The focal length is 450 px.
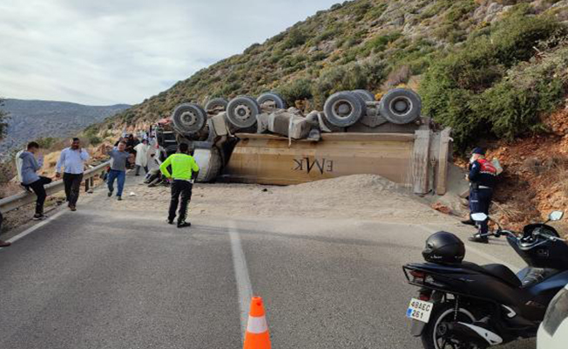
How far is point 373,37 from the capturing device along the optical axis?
41.8 m

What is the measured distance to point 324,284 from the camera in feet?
17.3

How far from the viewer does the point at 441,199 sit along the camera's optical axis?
39.4 feet

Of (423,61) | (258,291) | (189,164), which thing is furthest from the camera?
(423,61)

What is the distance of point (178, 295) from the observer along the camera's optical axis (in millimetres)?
4898

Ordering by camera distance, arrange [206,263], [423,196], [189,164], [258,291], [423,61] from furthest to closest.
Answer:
[423,61] → [423,196] → [189,164] → [206,263] → [258,291]

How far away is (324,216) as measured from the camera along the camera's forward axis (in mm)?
10312

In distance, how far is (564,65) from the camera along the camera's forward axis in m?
12.7

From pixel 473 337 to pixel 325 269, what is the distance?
2.74 m

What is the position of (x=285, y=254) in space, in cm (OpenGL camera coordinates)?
(2, -119, -670)

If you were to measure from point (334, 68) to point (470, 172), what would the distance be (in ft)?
74.0

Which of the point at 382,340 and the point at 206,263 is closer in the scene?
the point at 382,340

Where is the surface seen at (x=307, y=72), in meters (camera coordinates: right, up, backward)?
(2.11, 8.96, -39.72)

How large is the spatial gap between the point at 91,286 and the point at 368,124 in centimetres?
1031

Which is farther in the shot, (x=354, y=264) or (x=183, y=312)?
(x=354, y=264)

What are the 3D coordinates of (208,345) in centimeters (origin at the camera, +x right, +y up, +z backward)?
(-62, -142, -373)

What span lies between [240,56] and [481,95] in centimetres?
4894

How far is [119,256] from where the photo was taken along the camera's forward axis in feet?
21.2

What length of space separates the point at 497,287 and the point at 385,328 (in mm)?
1091

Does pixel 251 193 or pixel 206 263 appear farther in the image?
pixel 251 193

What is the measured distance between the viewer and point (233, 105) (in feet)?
49.1

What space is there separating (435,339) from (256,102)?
1234 centimetres

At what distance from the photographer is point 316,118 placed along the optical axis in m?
14.4
